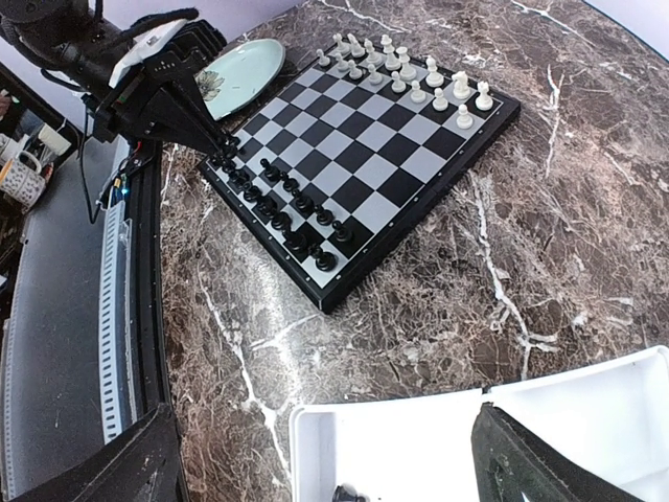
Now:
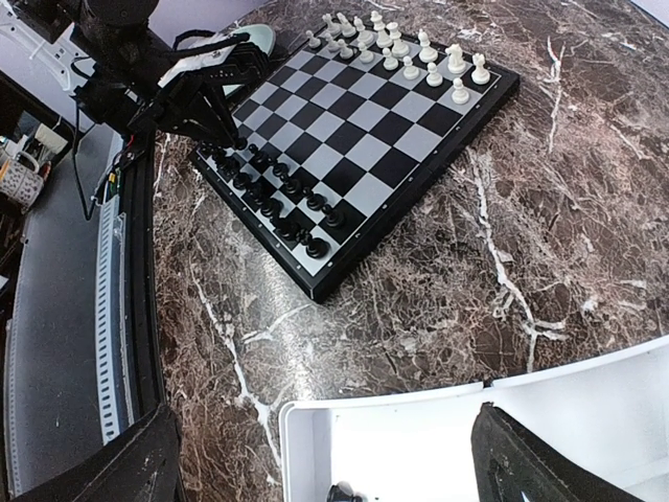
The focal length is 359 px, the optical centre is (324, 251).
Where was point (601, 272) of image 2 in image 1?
[591, 290]
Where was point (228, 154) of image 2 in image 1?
[238, 166]
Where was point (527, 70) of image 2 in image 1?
[527, 97]
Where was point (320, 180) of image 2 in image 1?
[329, 196]
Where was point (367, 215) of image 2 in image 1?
[374, 232]
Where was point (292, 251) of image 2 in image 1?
[301, 264]
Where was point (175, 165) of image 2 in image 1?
[182, 174]
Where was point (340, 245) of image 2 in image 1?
[348, 259]
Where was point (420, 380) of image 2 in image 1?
[422, 387]
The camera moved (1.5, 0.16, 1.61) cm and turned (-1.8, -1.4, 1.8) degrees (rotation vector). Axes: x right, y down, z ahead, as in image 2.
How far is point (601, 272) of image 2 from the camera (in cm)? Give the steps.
Same point in image 1: (591, 290)
Lens distortion: too large to triangulate
Depth ≈ 20.7 cm
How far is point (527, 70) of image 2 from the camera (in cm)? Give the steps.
Same point in image 1: (527, 97)
Lens distortion: too large to triangulate
Depth ≈ 29.2 cm
